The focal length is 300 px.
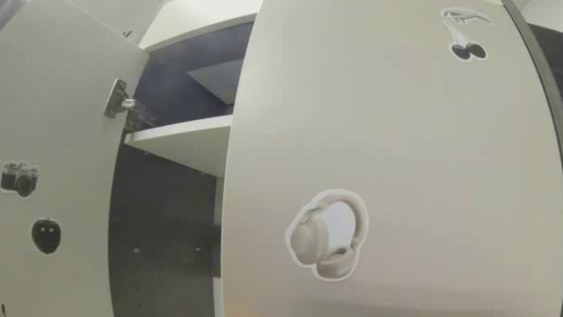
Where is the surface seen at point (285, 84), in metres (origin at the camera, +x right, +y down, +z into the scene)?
(0.001, -0.058, 0.198)

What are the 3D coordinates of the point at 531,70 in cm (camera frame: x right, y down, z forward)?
(21.9, -10.8, 18.8)

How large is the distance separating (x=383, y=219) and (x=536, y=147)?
0.479ft

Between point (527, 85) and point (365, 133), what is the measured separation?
0.166 metres

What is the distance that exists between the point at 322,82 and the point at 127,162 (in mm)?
317

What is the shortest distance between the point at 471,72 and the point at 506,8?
0.553 ft

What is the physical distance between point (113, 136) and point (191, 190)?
195 millimetres

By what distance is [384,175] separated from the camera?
0.169 meters

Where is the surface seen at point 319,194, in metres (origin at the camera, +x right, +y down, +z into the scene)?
(0.022, 0.024, 0.169)

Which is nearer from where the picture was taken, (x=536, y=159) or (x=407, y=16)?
(x=536, y=159)

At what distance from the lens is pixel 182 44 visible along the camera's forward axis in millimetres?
392

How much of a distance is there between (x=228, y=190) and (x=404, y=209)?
0.108 metres

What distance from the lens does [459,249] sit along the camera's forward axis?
0.147 meters

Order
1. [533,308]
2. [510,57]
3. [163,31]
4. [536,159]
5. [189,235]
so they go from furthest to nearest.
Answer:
[189,235]
[163,31]
[510,57]
[536,159]
[533,308]

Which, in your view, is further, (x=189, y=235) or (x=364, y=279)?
(x=189, y=235)

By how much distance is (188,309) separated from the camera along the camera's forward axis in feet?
1.425

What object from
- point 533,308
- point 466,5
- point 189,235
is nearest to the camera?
point 533,308

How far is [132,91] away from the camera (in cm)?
38.1

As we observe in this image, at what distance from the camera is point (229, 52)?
1.361 feet

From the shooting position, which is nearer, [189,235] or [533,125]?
[533,125]

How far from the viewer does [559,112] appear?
17.1 centimetres

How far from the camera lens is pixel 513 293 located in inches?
5.09

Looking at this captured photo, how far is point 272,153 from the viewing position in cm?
18.2
